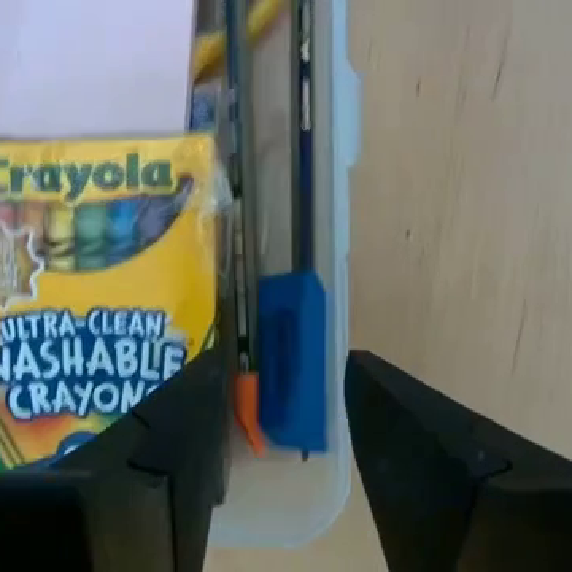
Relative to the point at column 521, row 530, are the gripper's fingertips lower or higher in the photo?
In the photo, the gripper's fingertips appear higher than the point at column 521, row 530.
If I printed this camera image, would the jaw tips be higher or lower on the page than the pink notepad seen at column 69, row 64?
In the camera image, the jaw tips appear lower than the pink notepad seen at column 69, row 64.
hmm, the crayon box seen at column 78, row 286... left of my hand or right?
My answer: left.
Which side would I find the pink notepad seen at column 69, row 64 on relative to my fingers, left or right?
Looks like left.
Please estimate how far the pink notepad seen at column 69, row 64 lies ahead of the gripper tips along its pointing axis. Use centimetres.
7.2 centimetres along the approach axis.
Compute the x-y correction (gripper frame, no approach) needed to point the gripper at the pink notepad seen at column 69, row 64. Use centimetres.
Move 6.1 centimetres to the left and 6.7 centimetres up.
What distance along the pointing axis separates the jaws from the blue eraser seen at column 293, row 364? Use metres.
0.032 metres from the fingertips.
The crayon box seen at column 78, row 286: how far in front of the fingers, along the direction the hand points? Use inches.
1.1 inches ahead.
